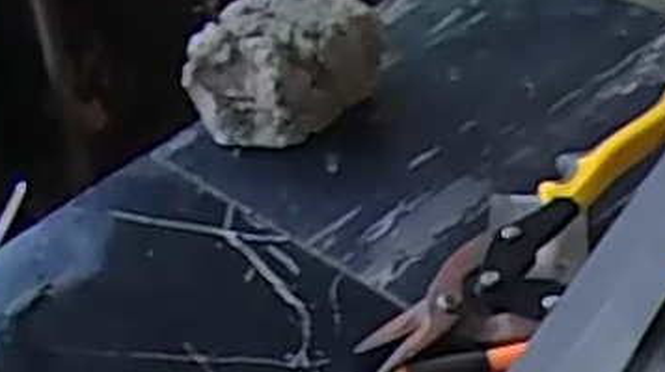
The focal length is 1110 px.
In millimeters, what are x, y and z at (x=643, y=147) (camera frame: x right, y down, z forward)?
(174, -21, 620)

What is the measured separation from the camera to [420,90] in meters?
0.732

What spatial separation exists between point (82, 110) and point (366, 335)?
3.013 feet

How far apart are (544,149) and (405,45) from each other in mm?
143

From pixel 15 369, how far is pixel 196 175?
169 mm

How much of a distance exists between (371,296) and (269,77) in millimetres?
149

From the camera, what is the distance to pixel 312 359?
1.854ft

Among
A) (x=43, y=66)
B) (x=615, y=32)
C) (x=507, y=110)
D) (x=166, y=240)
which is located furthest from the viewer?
(x=43, y=66)

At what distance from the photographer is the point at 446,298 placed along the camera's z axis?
56.0cm

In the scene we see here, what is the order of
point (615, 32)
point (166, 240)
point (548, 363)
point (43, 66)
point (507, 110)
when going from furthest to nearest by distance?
point (43, 66), point (615, 32), point (507, 110), point (166, 240), point (548, 363)

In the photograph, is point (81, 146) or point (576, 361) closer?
point (576, 361)

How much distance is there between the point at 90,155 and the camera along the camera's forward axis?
1407 mm

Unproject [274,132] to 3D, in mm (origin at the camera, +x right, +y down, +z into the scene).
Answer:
(-35, -33, 681)

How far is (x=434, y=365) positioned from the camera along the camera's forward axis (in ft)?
1.782

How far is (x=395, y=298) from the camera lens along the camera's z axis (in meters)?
0.595

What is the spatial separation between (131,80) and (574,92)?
84.4cm

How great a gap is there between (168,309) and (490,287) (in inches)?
6.82

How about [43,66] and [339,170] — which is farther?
[43,66]

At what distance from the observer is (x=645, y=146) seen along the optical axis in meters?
0.620

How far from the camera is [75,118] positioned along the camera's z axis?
138.1cm

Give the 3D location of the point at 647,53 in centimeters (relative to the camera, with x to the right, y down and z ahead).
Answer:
(21.3, -9.0, 75.4)

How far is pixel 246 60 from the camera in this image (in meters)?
0.675

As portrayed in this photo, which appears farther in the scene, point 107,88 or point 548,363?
point 107,88
